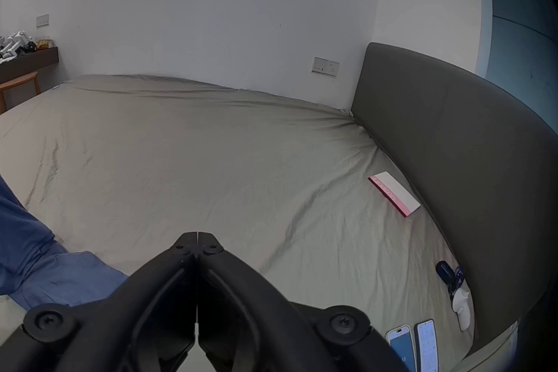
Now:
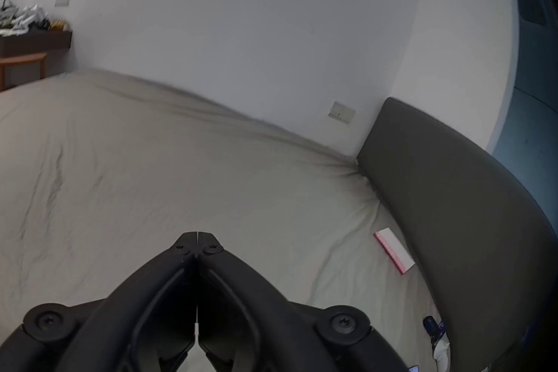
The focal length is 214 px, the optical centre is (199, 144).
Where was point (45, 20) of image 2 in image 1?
[31, 43]
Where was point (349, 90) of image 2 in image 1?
[327, 43]
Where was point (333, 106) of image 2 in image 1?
[315, 62]
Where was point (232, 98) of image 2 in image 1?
[213, 74]
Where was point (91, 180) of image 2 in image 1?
[81, 163]
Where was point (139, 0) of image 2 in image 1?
[110, 5]
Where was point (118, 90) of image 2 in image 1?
[105, 88]
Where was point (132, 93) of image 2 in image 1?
[118, 88]
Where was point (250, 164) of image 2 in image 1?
[229, 128]
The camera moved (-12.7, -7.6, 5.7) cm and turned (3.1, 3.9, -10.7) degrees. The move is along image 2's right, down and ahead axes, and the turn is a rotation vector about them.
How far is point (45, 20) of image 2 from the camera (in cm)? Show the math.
In image 1: (31, 43)
Lens distortion: too large to triangulate
Estimated depth ≈ 107.8 cm
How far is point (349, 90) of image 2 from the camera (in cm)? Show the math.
In image 1: (327, 43)
Lens distortion: too large to triangulate
Estimated depth ≈ 109.2 cm
